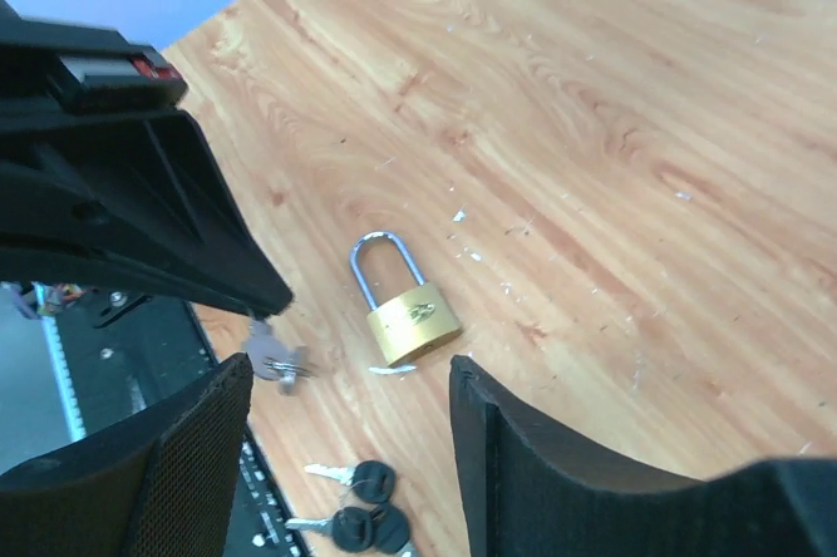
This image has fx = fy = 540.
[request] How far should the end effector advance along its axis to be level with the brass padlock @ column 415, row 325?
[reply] 15.1 cm
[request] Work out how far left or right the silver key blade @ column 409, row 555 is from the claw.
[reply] right 2.8 cm
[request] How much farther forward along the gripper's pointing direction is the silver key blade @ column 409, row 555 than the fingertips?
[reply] 1.1 cm
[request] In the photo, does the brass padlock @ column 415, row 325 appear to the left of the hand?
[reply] nope
